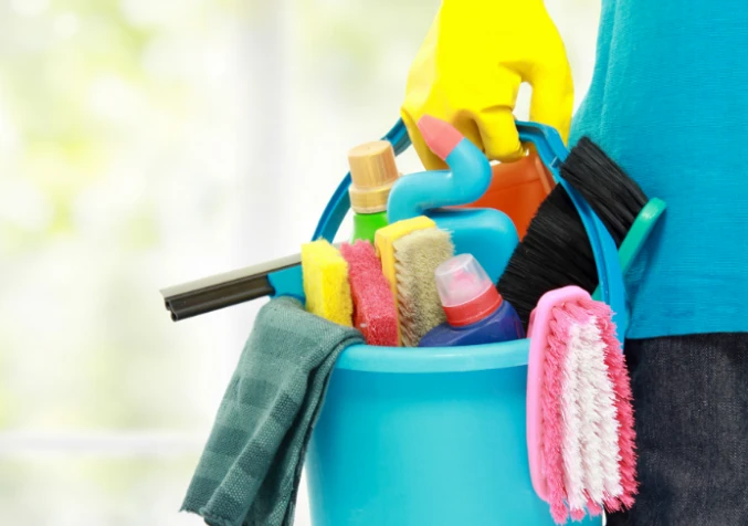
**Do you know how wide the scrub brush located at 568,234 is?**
8.7 cm

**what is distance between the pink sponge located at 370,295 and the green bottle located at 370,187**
14.2 cm

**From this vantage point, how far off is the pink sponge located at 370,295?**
105.1 cm

